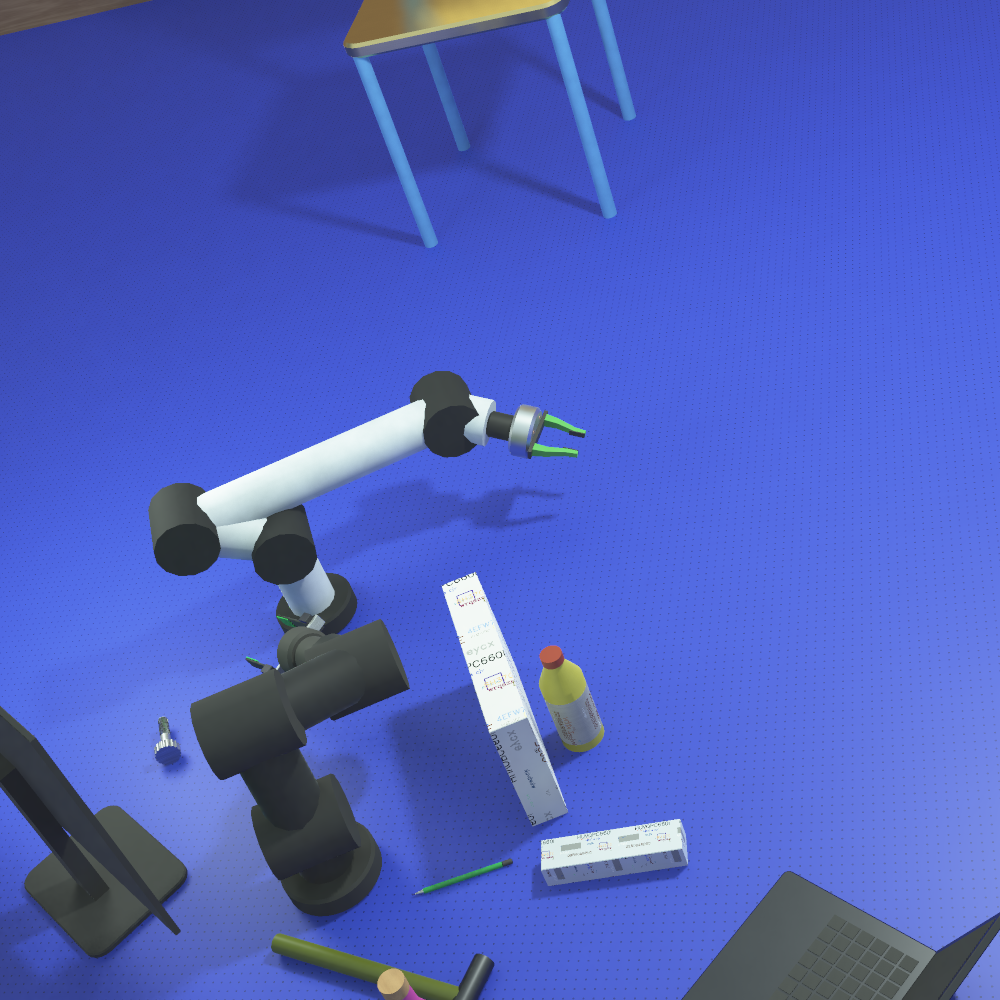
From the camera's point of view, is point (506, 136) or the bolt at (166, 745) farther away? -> point (506, 136)
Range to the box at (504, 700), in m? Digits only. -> 1.94
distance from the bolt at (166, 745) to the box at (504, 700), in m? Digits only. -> 0.62
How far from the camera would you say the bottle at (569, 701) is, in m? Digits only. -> 2.03
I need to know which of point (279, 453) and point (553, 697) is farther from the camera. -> point (279, 453)
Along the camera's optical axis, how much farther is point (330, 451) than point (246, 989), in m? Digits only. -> 0.37
